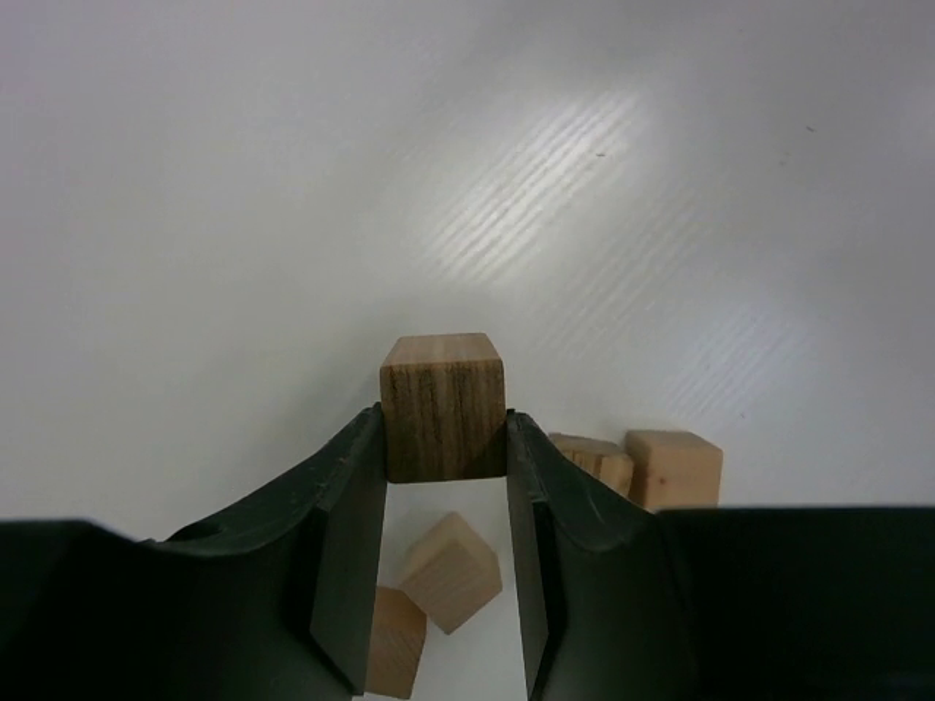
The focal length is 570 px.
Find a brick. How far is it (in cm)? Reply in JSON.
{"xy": [605, 460], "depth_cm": 22.1}
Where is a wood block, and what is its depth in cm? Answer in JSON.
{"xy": [443, 397], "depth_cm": 13.7}
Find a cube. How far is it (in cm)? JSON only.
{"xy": [677, 466], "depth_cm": 22.3}
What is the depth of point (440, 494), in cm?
25.0
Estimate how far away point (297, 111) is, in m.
0.232
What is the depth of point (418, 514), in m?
0.250
